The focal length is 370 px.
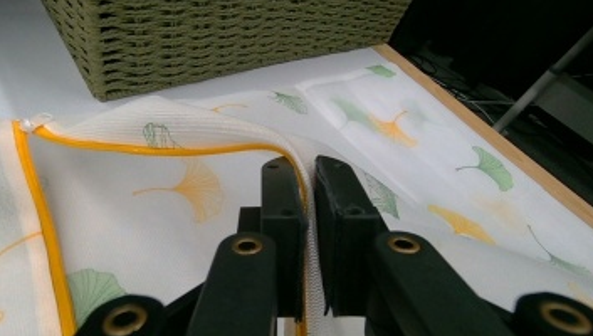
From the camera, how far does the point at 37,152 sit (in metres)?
0.231

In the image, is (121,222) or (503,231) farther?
(503,231)

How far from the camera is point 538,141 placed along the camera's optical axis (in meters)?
1.749

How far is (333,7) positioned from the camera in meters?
0.368

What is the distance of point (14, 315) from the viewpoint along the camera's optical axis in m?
0.173

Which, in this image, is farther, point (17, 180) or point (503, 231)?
point (503, 231)

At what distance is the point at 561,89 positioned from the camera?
1.482 m

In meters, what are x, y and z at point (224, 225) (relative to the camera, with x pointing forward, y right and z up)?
(0.241, -0.048, -0.039)

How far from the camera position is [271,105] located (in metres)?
0.341

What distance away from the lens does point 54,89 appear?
272 mm

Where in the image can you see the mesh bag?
(172, 204)

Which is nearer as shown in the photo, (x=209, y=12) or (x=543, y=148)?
(x=209, y=12)

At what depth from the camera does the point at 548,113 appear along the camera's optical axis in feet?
5.135

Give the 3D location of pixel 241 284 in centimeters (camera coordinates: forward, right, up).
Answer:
(6.0, -0.9, -1.9)

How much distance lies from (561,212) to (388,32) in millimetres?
272

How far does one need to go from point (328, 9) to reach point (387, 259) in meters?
0.347

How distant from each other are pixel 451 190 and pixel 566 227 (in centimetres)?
12.0

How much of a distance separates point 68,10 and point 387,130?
29.6 centimetres
